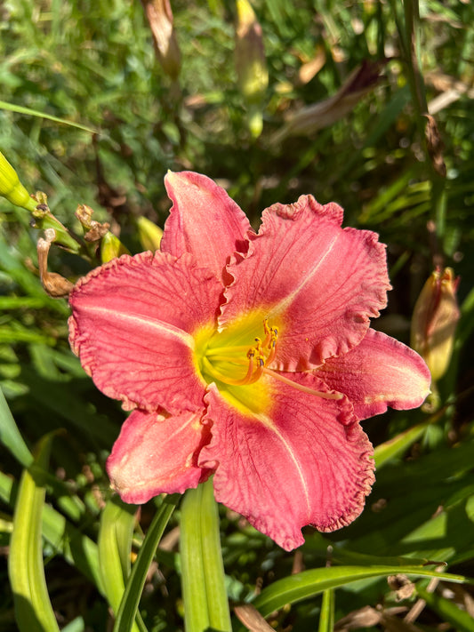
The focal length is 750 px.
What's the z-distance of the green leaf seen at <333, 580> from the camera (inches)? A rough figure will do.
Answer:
10 in
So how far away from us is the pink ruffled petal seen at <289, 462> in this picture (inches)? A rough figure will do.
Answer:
10 in
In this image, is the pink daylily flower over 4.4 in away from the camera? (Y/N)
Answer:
Y
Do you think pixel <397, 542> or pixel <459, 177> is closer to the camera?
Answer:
pixel <397, 542>
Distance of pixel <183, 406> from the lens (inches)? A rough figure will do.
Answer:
10 in
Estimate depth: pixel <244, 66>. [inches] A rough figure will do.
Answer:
13 in
